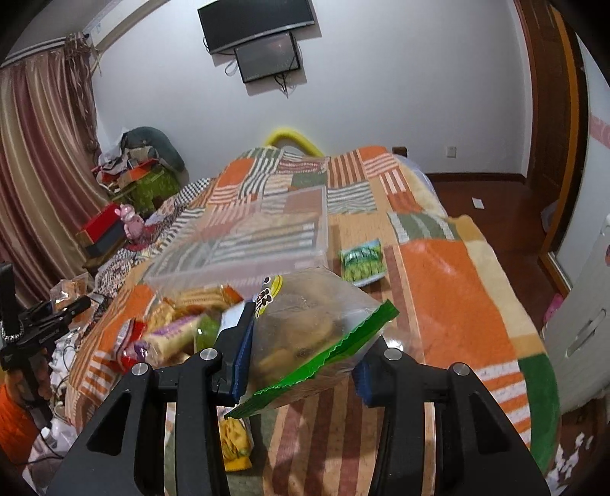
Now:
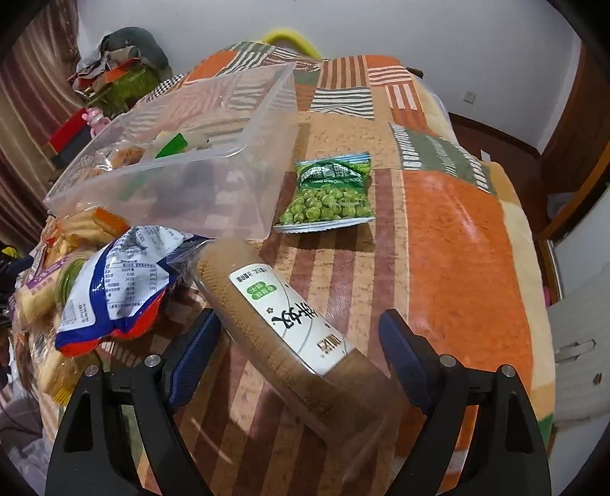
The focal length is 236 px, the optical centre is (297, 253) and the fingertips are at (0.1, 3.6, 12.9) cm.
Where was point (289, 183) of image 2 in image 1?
[336, 265]
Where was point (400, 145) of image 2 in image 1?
[395, 228]
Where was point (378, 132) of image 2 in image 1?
[381, 221]
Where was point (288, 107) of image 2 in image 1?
[327, 219]
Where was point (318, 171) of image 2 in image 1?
[354, 256]
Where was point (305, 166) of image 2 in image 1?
[344, 254]
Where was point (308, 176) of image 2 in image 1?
[349, 259]
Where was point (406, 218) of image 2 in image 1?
[405, 270]
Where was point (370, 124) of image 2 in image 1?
[374, 216]
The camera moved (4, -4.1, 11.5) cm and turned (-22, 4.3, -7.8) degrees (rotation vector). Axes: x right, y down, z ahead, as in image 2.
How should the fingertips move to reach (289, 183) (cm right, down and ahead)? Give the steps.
Same point in image 1: (336, 265)
Lens distortion: small
With the camera's turn undone = (336, 265) rotated by (22, -4.3, 7.8) degrees = (324, 176)
Shift in x = 324 − 289 = 35 px
Pixels from centre = 324 − 297 = 27 px
Depth = (focal length × move right − pixels from centre × move ahead) ÷ shift = (236 × 4 − 27 × 11.5) ÷ 35 = (944 − 310.5) ÷ 35 = 633.5 ÷ 35 = 18.1 cm
Right of the camera = (x − centre x) × depth ÷ focal length = (289 − 297) × 18.1 ÷ 236 = -0.6 cm
Down from the camera = (y − centre y) × depth ÷ focal length = (183 − 253) × 18.1 ÷ 236 = -5.4 cm
Offset = (right, down, depth) − fingertips = (-0.6, -5.4, 18.1) − (0.1, 3.6, 12.9) = (-0.7, -9.0, 5.2) cm
If I closed now, would that point be between the fingertips? no
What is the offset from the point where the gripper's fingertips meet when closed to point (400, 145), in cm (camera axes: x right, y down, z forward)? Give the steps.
Same point in image 1: (395, 228)
Lens distortion: too large to triangulate
Depth ≈ 17.0 cm
Right of the camera ≈ 8.6 cm
Down from the camera ≈ -9.1 cm
Offset = (right, down, depth) − fingertips = (8.6, -9.1, 17.0) − (0.1, 3.6, 12.9) = (8.5, -12.7, 4.1) cm
If I closed now, would that point be between the fingertips? no
